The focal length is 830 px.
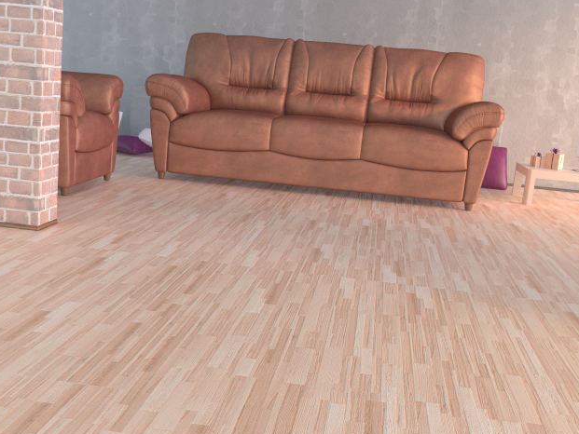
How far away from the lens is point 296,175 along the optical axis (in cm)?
513

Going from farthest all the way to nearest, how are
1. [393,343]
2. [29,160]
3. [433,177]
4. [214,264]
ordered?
[433,177]
[29,160]
[214,264]
[393,343]

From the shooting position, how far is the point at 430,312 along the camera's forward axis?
2.67 m

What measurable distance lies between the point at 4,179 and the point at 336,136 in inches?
89.1

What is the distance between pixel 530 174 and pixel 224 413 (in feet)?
14.1

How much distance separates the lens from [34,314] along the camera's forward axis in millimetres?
2253

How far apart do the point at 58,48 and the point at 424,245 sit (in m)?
1.82

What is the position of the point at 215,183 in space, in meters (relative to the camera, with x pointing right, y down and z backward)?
(-0.47, -0.22, -5.30)

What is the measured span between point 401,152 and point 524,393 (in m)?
3.11

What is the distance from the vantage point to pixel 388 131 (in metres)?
5.04

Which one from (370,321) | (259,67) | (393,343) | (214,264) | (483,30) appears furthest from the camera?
(483,30)

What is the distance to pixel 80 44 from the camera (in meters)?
6.92

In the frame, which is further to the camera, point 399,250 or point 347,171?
point 347,171

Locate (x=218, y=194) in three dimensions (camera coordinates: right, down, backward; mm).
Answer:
(-415, -132, -4828)

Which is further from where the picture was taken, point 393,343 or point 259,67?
point 259,67

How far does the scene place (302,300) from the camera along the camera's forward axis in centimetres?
267

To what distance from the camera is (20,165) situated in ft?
10.9

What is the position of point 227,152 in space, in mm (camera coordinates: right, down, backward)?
(-384, -402, -5161)

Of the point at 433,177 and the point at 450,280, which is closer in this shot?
the point at 450,280

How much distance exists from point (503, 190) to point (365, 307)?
13.1 ft

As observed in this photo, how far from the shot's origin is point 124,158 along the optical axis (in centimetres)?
620

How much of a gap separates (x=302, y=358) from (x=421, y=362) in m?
0.32

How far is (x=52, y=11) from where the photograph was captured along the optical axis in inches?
130
